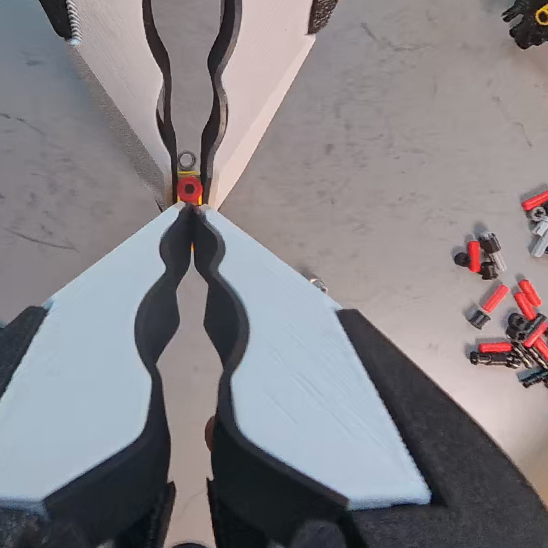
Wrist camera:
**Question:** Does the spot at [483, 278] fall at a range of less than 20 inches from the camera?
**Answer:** Yes.

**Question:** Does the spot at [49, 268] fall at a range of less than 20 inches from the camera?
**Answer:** Yes.

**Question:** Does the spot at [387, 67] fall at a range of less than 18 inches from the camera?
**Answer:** Yes.

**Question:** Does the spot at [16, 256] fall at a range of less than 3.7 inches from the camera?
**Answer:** No.

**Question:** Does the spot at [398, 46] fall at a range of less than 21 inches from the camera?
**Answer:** Yes.

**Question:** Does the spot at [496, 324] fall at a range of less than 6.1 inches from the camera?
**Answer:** No.

